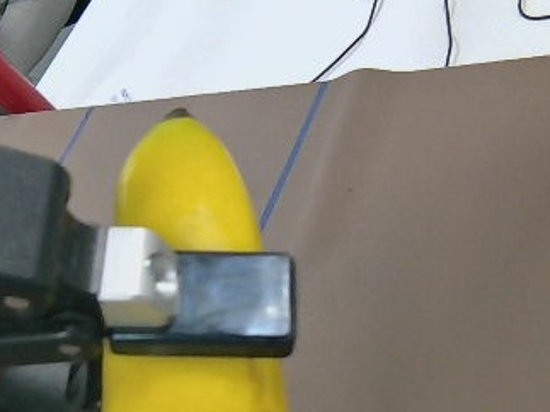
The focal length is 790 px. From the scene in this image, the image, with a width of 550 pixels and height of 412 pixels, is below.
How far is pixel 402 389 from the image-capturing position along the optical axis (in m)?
0.61

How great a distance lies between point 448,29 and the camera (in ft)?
3.35

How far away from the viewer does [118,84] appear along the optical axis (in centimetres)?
137.6

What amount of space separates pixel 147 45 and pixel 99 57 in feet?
0.40

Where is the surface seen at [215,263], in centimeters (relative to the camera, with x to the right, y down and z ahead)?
(-1.3, 1.2, 16.4)

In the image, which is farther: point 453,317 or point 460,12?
point 460,12

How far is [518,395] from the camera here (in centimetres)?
56.5

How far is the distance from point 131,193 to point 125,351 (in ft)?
0.14

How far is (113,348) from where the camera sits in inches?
6.38

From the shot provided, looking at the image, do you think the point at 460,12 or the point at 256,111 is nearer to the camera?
the point at 256,111

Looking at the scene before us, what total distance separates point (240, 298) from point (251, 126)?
0.77m

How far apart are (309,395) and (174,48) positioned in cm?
84.2

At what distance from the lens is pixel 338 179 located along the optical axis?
793 millimetres

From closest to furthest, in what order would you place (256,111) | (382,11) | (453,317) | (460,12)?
1. (453,317)
2. (256,111)
3. (460,12)
4. (382,11)

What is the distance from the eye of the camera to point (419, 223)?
70.7cm

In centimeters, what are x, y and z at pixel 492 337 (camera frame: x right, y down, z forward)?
(16.6, 10.1, 60.3)

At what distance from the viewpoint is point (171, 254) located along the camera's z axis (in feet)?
0.53

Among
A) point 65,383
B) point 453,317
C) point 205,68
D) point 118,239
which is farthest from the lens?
point 205,68

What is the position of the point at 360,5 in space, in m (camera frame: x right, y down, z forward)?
(0.119, -0.281, 1.147)

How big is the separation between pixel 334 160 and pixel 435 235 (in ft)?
0.53

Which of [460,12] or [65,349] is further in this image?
[460,12]

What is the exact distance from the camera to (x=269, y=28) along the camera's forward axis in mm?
1234

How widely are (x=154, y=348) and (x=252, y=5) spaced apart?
3.914 ft
